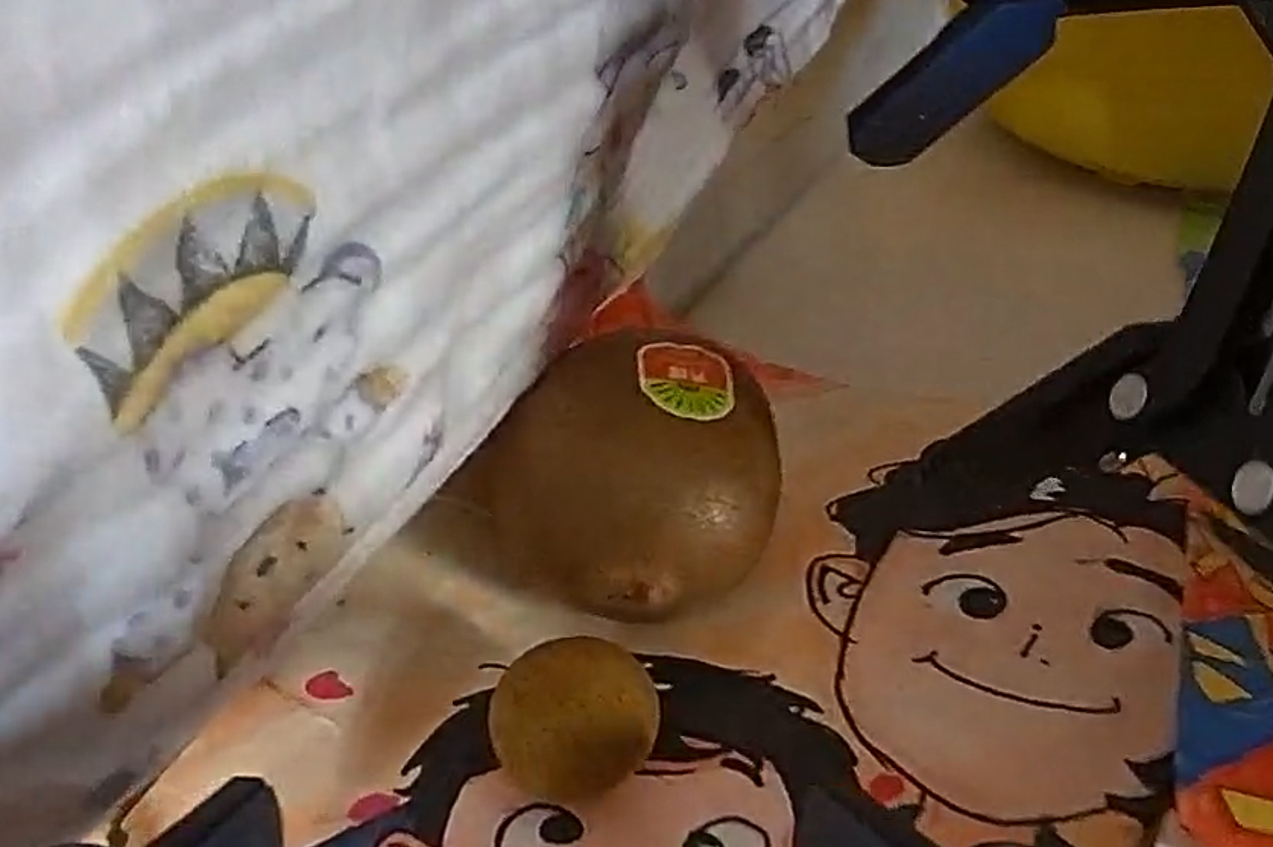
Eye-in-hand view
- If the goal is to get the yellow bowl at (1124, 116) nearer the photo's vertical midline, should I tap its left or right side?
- Right
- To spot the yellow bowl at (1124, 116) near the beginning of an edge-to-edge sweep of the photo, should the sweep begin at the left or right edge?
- Right
